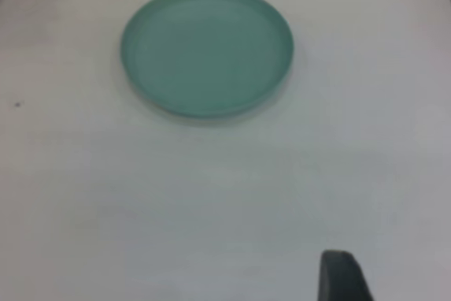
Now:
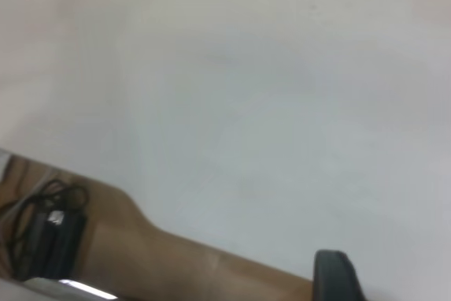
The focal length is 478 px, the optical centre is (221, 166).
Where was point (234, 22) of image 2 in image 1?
[116, 150]
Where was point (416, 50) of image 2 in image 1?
[280, 149]
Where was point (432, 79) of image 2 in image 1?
[299, 171]
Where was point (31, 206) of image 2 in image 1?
out of view
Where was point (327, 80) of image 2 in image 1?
[210, 186]
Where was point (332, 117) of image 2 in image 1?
[221, 217]
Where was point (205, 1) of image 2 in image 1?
[86, 138]
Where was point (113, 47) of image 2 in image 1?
out of view
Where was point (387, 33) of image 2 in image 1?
[253, 140]
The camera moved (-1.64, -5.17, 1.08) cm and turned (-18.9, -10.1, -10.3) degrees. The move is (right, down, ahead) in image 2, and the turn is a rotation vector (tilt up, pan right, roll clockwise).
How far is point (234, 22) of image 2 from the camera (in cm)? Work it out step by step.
Same point in image 1: (116, 150)
Lens distortion: small
Without the rotation = (116, 150) rotated by (18.9, 10.1, 10.3) degrees = (217, -25)
Shift in y = -25 − 22 = -47 px
Pixels from centre = -25 − 166 = -191 px
Depth = (focal length × move down − pixels from centre × move ahead) / shift = (478 × (-5.17) − (-191) × 1.08) / (-47) = (-2471.26 − (-206.28)) / (-47) = -2264.98 / (-47) = 48.2 cm
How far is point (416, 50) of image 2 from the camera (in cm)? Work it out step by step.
Same point in image 1: (280, 149)
Lens distortion: small
Without the rotation = (280, 149) rotated by (18.9, 10.1, 10.3) degrees = (393, 0)
Shift in y = 0 − 50 = -50 px
Pixels from centre = 0 − 166 = -166 px
Depth = (focal length × move down − pixels from centre × move ahead) / shift = (478 × (-5.17) − (-166) × 1.08) / (-50) = (-2471.26 − (-179.28)) / (-50) = -2291.98 / (-50) = 45.8 cm
